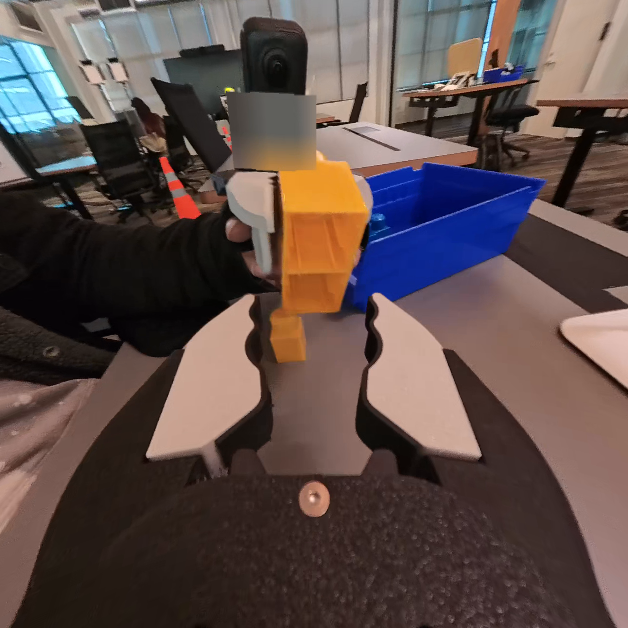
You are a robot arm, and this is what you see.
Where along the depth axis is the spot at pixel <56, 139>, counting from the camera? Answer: approx. 4.263 m
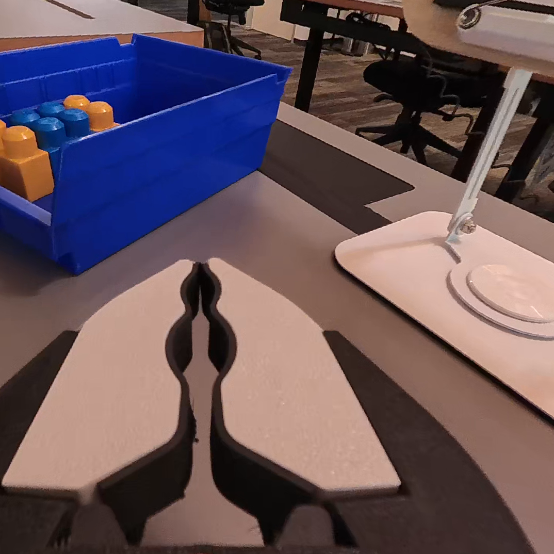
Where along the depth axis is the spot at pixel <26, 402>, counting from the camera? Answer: approx. 0.069 m
